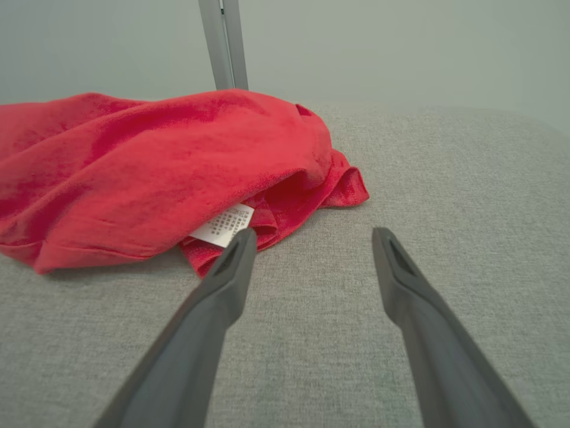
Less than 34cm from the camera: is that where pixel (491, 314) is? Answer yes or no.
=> Yes.
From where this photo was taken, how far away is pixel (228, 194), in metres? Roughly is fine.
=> Somewhere near 0.16m.
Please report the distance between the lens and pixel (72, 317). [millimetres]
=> Looks like 158mm.
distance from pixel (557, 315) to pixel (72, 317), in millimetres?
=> I get 265mm.
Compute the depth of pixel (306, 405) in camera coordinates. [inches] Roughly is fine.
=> Depth: 5in.
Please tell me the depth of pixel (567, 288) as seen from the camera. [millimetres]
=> 163mm.
